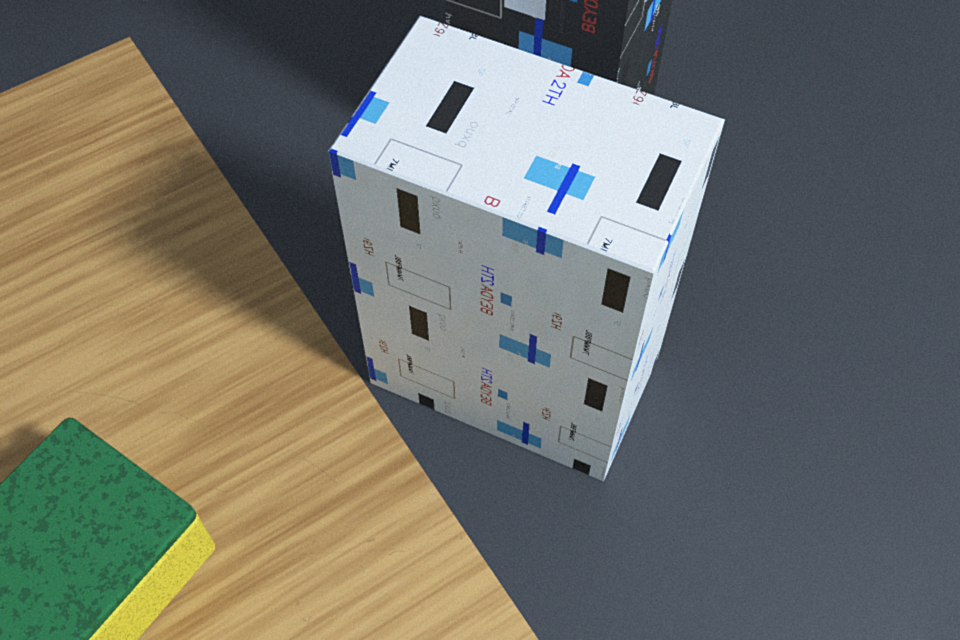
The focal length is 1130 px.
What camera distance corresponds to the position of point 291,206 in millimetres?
511

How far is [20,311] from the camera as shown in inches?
19.00

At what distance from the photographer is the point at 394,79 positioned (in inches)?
13.72

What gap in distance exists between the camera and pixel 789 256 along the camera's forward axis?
497mm

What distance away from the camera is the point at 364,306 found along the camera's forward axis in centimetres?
40.9

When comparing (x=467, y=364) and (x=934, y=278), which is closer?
(x=467, y=364)

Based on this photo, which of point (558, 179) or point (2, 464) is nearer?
point (558, 179)

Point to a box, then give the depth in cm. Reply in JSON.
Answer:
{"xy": [517, 237], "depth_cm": 32.9}

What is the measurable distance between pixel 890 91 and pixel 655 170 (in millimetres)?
268

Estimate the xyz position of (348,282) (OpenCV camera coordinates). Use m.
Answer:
(-0.057, -0.016, 0.490)

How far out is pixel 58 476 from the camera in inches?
15.82

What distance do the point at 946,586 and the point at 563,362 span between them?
0.175m

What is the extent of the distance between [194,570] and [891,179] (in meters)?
0.348

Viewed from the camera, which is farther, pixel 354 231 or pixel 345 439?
pixel 345 439

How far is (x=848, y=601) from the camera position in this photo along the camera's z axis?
1.375ft

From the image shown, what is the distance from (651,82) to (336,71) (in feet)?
0.508

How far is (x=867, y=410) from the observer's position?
45.9 cm

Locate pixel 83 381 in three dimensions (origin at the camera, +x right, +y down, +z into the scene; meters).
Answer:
(-0.163, 0.025, 0.466)
